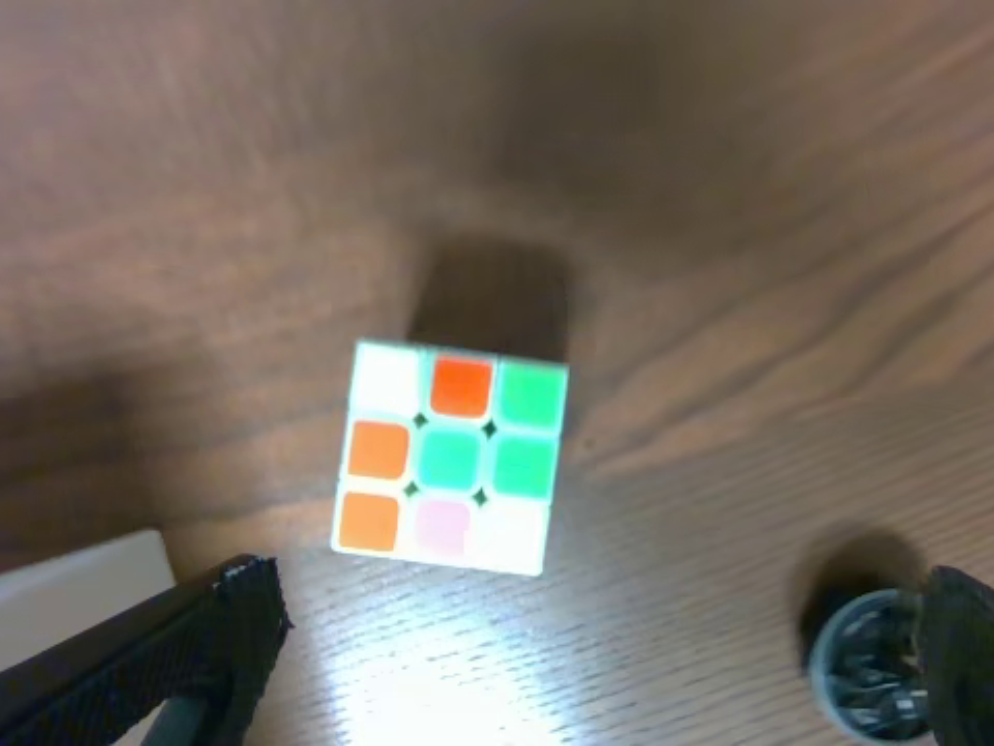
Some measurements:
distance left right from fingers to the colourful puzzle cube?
0.035 m to the left.
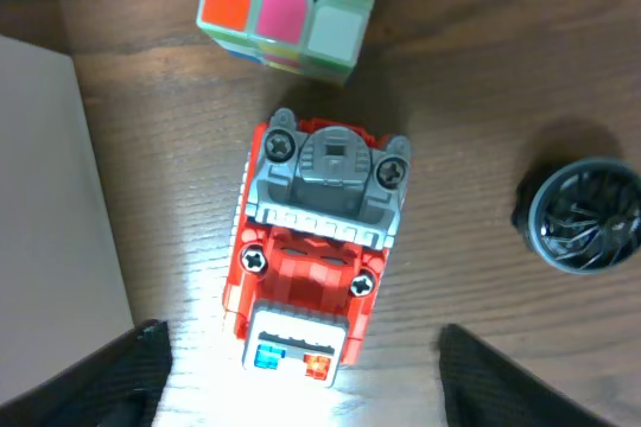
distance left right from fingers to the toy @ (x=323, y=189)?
0.008 m to the right.
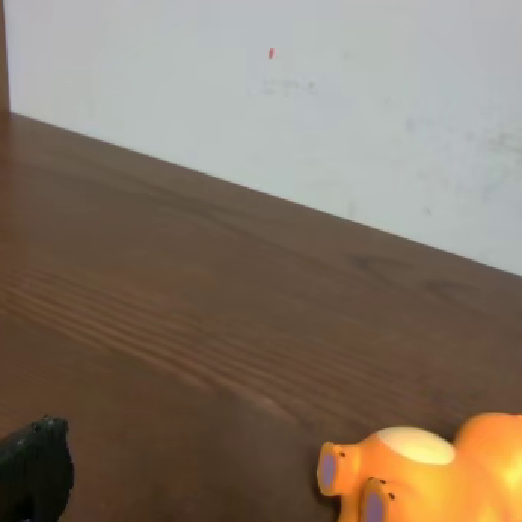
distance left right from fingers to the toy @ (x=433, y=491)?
0.061 m to the right.
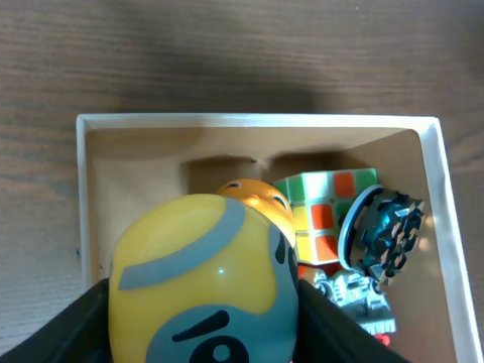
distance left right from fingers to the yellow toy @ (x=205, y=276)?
0.003 m to the right.
